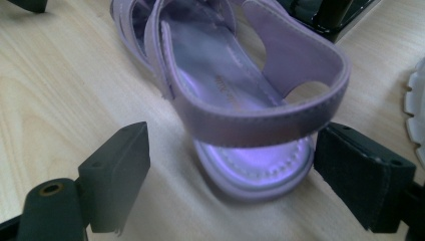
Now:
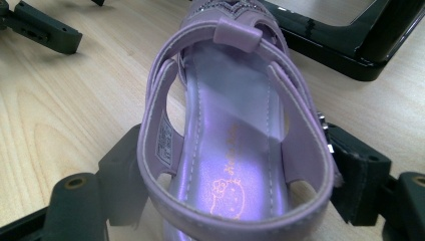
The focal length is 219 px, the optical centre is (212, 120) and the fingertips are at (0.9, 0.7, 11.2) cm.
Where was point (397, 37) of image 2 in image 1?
[347, 4]
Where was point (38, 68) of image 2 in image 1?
[5, 25]
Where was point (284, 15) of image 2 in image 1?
out of view
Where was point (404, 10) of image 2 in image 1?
out of view
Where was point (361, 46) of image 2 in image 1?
[317, 14]
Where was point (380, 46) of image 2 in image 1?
[332, 13]
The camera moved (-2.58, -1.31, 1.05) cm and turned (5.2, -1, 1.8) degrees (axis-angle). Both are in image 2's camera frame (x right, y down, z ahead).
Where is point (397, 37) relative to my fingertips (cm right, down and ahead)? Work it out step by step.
Same point in image 1: (347, 4)
Lens distortion: small
With the camera's turn undone = (347, 4) rotated by (-5.2, 1, -1.8) degrees = (343, 23)
Parallax in x = 343 - 397 = -54 px
Pixels from centre = 343 - 212 = 131 px
Depth = (focal length * move right - pixels from centre * move ahead) / parallax = (219 * (-2.58) - 131 * 1.05) / (-54) = (-565.02 - 137.55) / (-54) = -702.57 / (-54) = 13.0 cm
Right of the camera = (x - centre x) * depth / focal length = (397 - 212) * 13.0 / 219 = 11.0 cm
Down from the camera = (y - centre y) * depth / focal length = (37 - 120) * 13.0 / 219 = -4.9 cm
Offset = (right, down, depth) - fingertips = (11.0, -4.9, 13.0) - (0.9, 0.7, 11.2) = (10.1, -5.6, 1.8) cm
Between the fingers? no
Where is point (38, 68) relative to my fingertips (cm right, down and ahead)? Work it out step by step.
Same point in image 1: (5, 25)
Lens distortion: small
With the camera's turn undone = (5, 25) rotated by (-5.2, 1, -1.8) degrees = (16, 55)
Parallax in x = 16 - 38 = -22 px
Pixels from centre = 16 - 212 = -196 px
Depth = (focal length * move right - pixels from centre * move ahead) / parallax = (219 * (-2.58) - (-196) * 1.05) / (-22) = (-565.02 - (-205.8)) / (-22) = -359.22 / (-22) = 16.3 cm
Right of the camera ≈ -13.1 cm
Down from the camera ≈ -3.9 cm
Offset = (right, down, depth) - fingertips = (-13.1, -3.9, 16.3) - (0.9, 0.7, 11.2) = (-14.0, -4.6, 5.1) cm
Between the fingers? no
